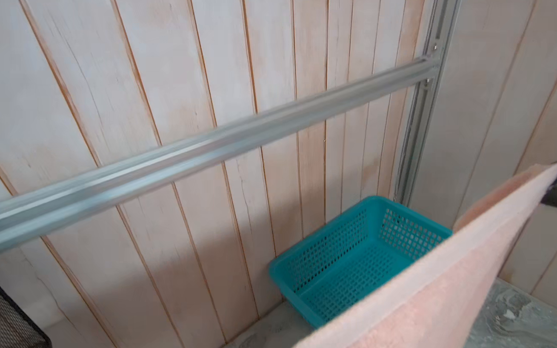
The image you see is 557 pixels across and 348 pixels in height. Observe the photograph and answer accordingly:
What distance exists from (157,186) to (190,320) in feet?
0.827

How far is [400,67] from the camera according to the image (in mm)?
559

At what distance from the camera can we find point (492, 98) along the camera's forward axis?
0.569 metres

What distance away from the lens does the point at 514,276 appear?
2.040ft

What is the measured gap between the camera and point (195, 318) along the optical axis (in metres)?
0.464

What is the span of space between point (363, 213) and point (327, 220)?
0.367ft

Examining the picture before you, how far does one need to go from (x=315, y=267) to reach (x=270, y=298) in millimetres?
116

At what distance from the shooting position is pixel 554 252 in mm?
551

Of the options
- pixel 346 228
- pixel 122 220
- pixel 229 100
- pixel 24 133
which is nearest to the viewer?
pixel 24 133

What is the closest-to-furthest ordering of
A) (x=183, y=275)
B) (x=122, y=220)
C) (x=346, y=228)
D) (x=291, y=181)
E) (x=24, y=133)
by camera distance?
(x=24, y=133) < (x=122, y=220) < (x=183, y=275) < (x=291, y=181) < (x=346, y=228)

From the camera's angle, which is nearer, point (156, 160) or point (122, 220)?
point (156, 160)

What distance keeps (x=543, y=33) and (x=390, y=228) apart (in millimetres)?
425

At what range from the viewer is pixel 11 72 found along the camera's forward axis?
0.257 meters

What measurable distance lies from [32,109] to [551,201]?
1.453 feet

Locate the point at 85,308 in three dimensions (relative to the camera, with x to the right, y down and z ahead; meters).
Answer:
(-0.242, 0.159, 0.349)

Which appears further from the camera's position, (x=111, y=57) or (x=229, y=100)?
(x=229, y=100)

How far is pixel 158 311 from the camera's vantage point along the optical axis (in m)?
0.415

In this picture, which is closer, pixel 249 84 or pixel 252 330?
pixel 249 84

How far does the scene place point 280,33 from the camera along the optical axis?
407mm

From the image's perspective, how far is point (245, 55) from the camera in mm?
386

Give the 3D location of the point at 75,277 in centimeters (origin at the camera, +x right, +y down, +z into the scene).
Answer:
(-23.9, 11.5, 33.3)

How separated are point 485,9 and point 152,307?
737 millimetres

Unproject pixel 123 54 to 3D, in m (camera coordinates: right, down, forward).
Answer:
(-0.153, -0.108, 0.304)
